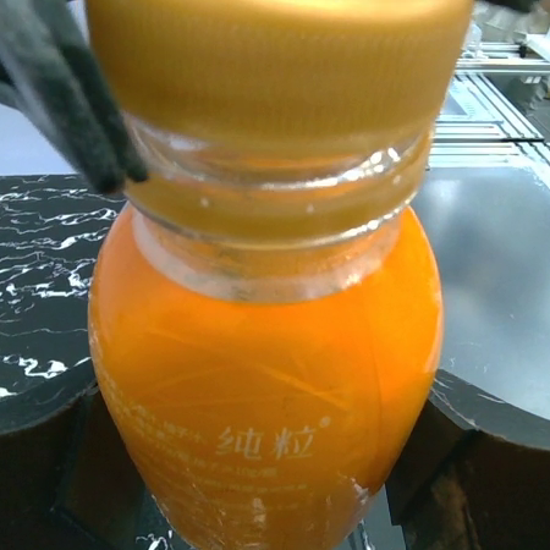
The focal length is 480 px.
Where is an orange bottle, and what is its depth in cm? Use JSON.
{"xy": [267, 303], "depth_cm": 6.4}
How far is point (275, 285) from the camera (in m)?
0.062
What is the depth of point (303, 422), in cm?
7.0
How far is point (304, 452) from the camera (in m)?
0.074
